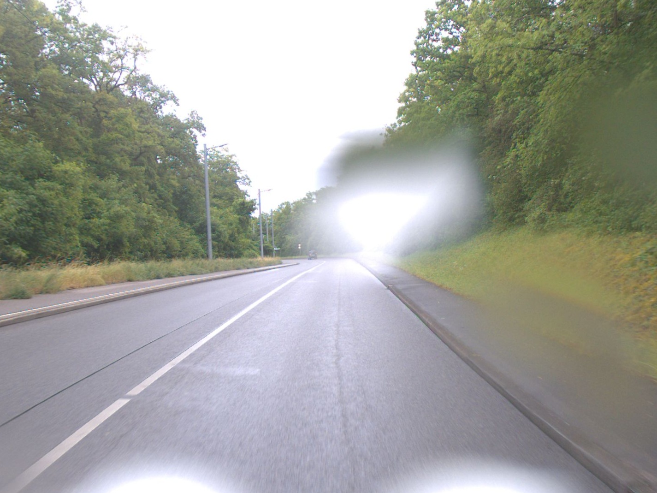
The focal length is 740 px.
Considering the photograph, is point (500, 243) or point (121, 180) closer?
point (500, 243)

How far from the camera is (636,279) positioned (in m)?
15.3

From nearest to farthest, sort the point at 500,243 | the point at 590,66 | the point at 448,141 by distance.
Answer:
the point at 590,66 → the point at 500,243 → the point at 448,141

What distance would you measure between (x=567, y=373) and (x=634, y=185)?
43.2ft

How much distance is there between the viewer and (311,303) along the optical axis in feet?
61.3

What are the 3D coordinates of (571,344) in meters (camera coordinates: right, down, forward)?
(3.15, 1.21, 9.72)

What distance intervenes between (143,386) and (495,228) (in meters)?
34.4

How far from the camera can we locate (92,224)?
125 ft

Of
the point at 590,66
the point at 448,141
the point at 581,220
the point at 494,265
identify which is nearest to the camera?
the point at 590,66

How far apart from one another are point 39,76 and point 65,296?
882 inches

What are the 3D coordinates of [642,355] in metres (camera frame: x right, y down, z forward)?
(3.33, 1.10, 8.00)

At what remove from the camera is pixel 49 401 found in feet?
23.2

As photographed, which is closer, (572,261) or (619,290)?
(619,290)

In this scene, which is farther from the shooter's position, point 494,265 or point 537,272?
point 494,265

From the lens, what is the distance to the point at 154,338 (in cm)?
1155

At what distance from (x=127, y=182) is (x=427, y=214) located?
2089cm

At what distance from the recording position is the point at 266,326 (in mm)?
13450

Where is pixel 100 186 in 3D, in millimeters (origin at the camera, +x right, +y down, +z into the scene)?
(-12942, -3251, 41840)

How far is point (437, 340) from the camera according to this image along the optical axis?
11533 millimetres

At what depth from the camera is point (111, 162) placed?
4955 cm

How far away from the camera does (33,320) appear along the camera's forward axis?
14.2m

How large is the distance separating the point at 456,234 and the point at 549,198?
19.2m

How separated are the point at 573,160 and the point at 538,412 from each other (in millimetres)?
22265
